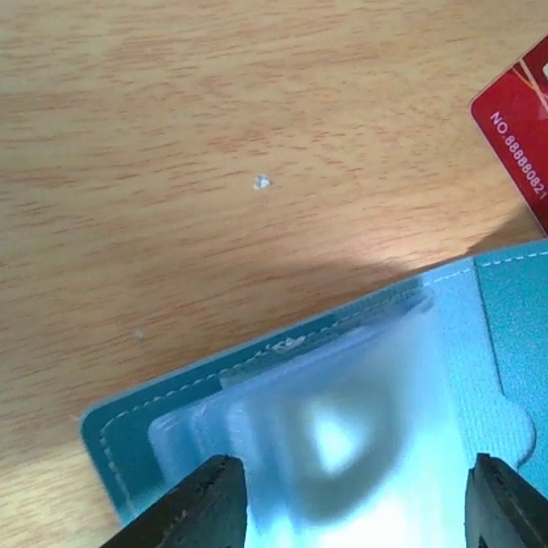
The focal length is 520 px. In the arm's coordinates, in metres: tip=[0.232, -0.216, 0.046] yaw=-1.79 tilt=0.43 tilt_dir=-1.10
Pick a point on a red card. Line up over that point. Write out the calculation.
Red card: pixel (531, 114)
Where the gripper would land: (327, 441)
Error right in the image ≈ 0.059 m
Error up in the image ≈ 0.075 m
Image right, in the arm's axes = (cos(yaw), sin(yaw)) = (cos(-1.79), sin(-1.79)) = (-0.217, -0.976)
Image up, in the arm's axes = (-sin(yaw), cos(yaw)) = (0.976, -0.217)
Move = error right * image right + error up * image up = 0.059 * (-0.217, -0.976) + 0.075 * (0.976, -0.217) = (0.060, -0.074) m
New position = tip + move = (0.232, -0.216) + (0.060, -0.074) = (0.292, -0.290) m
Length of the move = sqrt(0.060^2 + (-0.074)^2) = 0.095 m
Lined up to begin with (within 0.02 m)? 0.095 >= 0.02, so no
